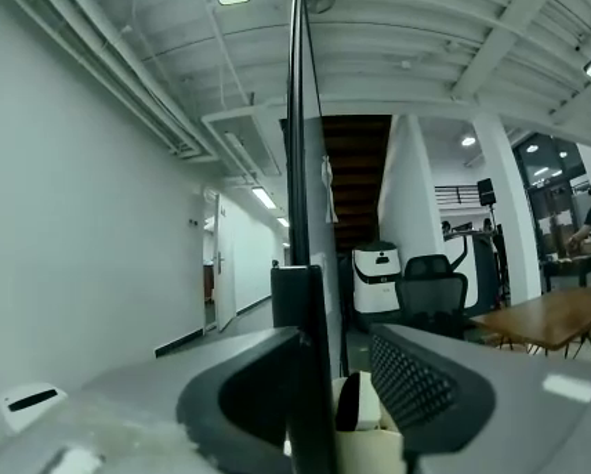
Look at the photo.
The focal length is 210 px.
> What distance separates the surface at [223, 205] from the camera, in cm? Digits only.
343.4
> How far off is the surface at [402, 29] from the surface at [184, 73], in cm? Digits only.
192.1
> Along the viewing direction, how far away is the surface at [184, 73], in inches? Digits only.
59.6
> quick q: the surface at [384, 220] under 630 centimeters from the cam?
Yes.
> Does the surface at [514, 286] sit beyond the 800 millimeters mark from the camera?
Yes.
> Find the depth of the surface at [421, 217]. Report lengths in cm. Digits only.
175.2
